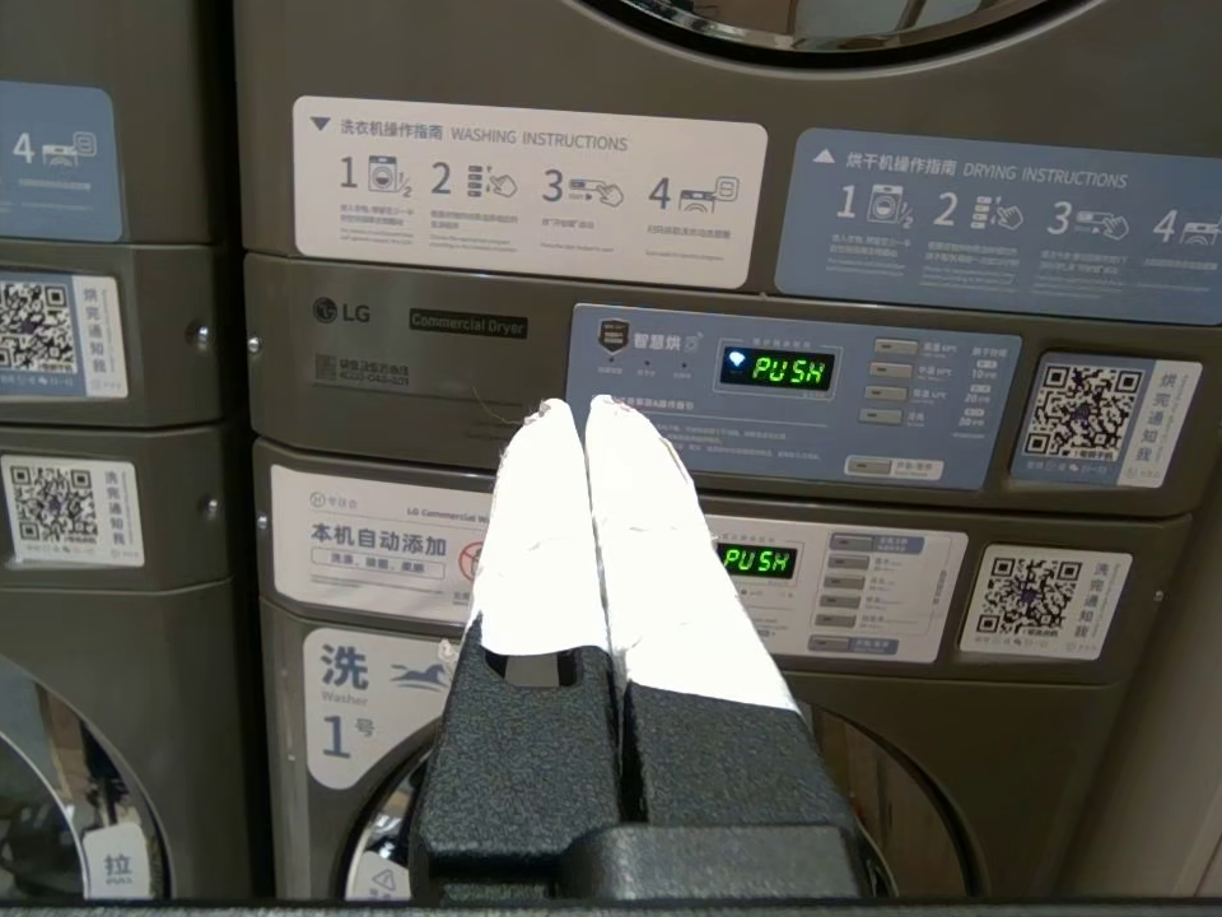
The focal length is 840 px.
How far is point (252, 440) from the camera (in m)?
0.655
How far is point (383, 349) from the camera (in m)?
0.549
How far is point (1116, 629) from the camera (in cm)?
60.7
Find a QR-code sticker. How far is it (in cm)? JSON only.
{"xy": [1045, 587], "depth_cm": 58.6}
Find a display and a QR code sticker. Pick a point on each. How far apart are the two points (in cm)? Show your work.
Display: pixel (750, 367), depth ~ 52.8 cm
QR code sticker: pixel (1085, 403), depth ~ 53.7 cm
Offset in the image plane ~ 22.2 cm
Depth offset = 53.7 - 52.8 = 0.9 cm
Straight-line distance = sqrt(offset in the image plane**2 + depth offset**2) = sqrt(22.2**2 + 0.9**2) = 22.2 cm
